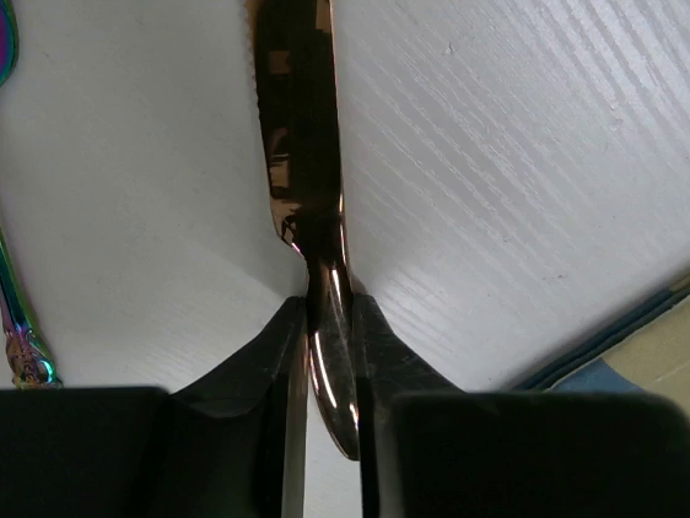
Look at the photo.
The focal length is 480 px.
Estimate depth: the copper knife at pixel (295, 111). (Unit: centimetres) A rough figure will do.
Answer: Approximately 12 cm.
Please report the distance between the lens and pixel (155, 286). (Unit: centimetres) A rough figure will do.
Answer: Approximately 15 cm.
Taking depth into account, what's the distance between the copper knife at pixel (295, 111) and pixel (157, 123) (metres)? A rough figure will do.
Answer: Approximately 0.04 m.
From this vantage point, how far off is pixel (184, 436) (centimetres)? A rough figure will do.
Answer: Approximately 4 cm.
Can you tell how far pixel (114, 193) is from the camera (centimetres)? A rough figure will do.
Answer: Approximately 13 cm.
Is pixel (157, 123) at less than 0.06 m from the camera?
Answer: No.
